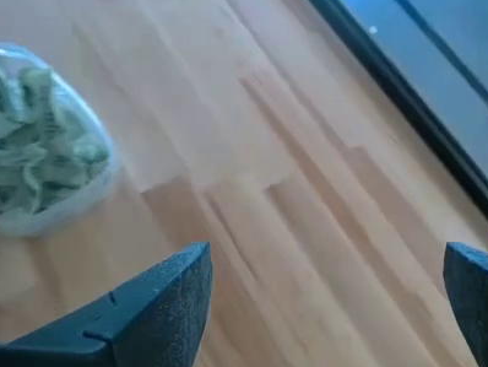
Is the container located at (26, 225) left or right of the gripper, and by how much? Report lengths in meters. No need to be exact.
Answer: left by 0.18
What's the depth to the container located at (26, 225)? Report lengths in meters. No need to be exact. Number only.
Answer: 0.25
